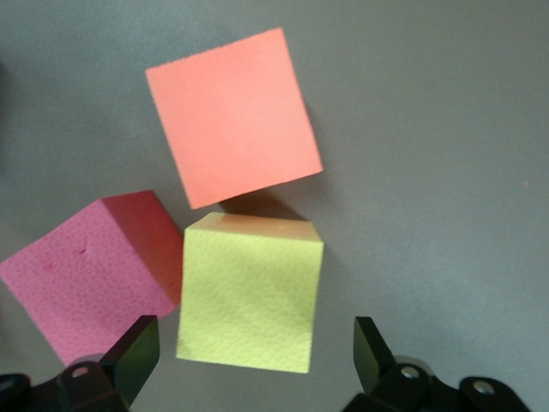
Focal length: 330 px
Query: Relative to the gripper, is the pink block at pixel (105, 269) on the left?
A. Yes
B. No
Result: A
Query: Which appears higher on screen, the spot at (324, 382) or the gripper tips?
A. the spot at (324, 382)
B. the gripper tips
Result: B
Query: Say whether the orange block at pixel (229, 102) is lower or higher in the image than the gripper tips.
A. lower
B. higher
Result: B
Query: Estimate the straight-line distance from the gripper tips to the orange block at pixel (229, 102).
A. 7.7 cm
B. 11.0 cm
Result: B
